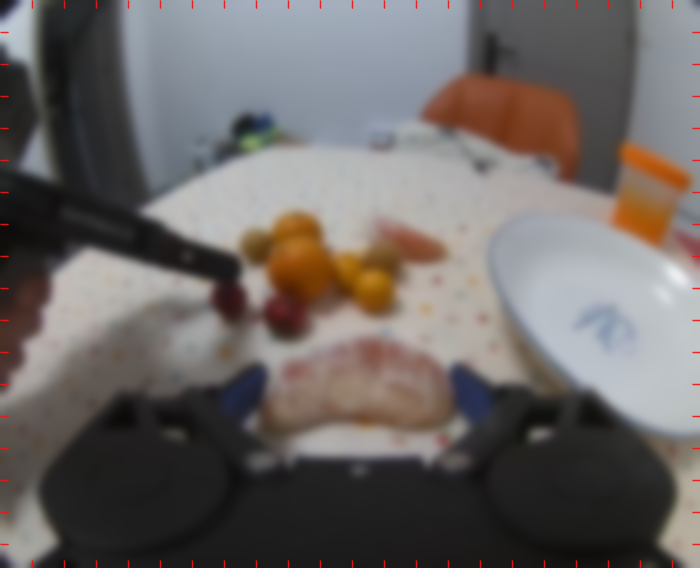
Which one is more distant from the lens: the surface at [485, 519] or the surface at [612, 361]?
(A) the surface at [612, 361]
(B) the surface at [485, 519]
(A)
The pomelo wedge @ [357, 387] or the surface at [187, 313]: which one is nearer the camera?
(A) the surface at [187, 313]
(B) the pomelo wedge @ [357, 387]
(B)
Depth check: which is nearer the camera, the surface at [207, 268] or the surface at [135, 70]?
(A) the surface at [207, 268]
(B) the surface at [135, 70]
(A)
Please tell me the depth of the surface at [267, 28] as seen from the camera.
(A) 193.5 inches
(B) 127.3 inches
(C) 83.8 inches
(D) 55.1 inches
(D)
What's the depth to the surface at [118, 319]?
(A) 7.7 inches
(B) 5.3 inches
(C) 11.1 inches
(A)
